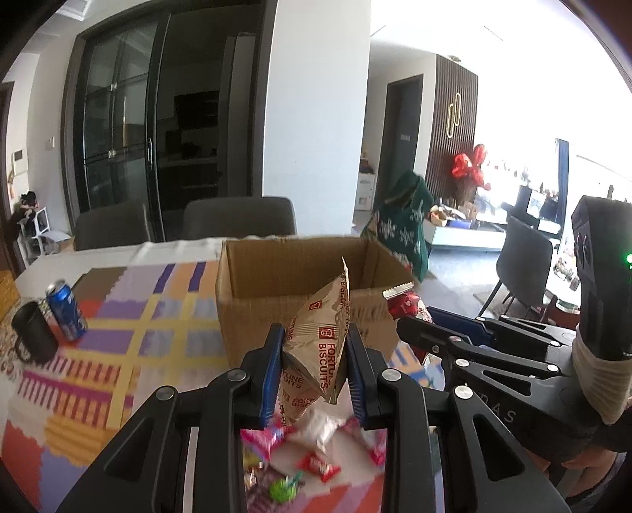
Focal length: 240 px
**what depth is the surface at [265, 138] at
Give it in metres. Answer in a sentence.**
The surface at [265, 138] has a depth from the camera of 1.21 m.

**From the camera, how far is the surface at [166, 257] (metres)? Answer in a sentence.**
From the lens, the surface at [166, 257] is about 0.58 m away.

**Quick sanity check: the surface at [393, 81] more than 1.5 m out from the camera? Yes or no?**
Yes.

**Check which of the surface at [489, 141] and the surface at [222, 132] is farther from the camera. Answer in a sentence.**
Of the surface at [489, 141] and the surface at [222, 132], the one with the larger depth is the surface at [489, 141].

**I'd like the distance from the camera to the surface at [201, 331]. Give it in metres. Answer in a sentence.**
The surface at [201, 331] is at a depth of 0.37 m.

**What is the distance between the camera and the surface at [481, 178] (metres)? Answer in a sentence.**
In this image, the depth of the surface at [481, 178] is roughly 2.00 m.

